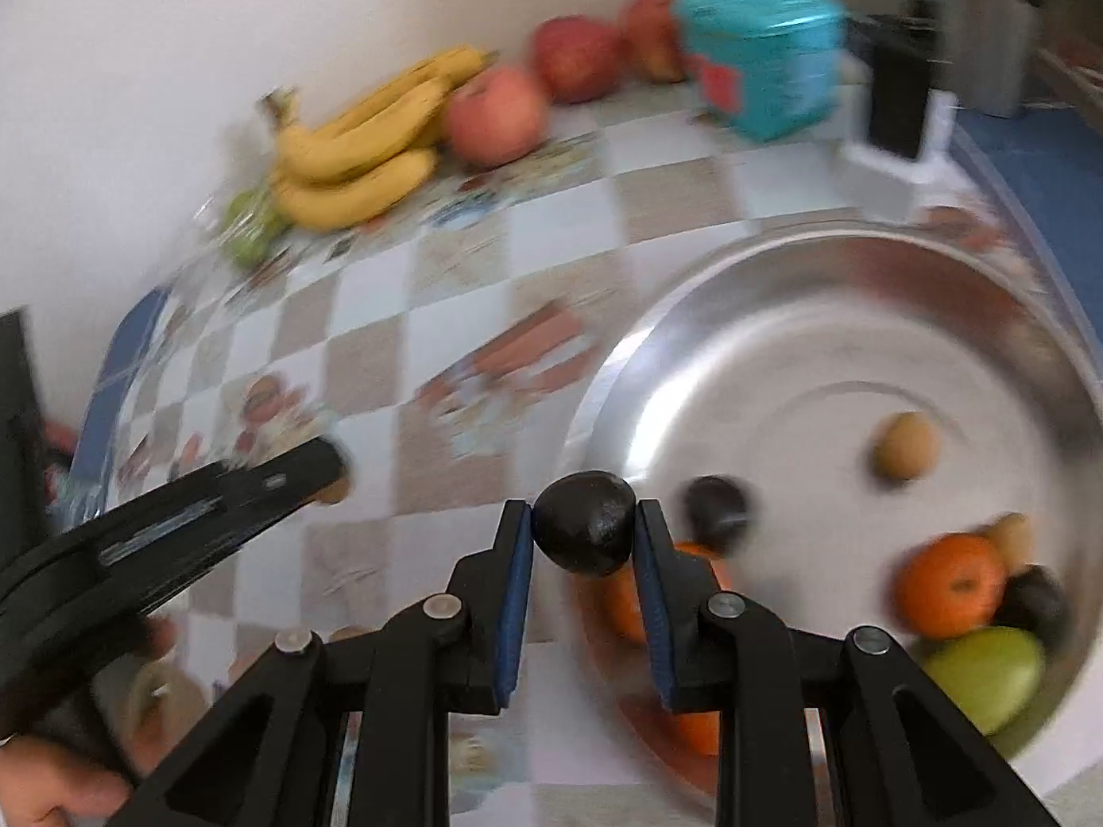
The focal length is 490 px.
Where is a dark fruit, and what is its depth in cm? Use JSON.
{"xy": [585, 515], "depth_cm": 11.4}
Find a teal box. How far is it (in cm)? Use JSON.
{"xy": [761, 42], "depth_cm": 19.4}
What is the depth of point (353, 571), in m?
0.215
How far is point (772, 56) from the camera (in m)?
0.201
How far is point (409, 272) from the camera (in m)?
0.294
